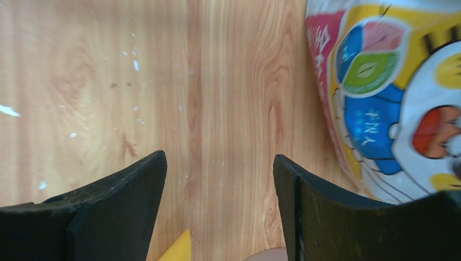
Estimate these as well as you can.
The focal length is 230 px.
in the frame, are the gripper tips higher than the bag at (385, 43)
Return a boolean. False.
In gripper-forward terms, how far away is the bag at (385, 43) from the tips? 6.6 cm.
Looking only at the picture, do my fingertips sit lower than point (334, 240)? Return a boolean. False.
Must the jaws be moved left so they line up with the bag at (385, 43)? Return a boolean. False
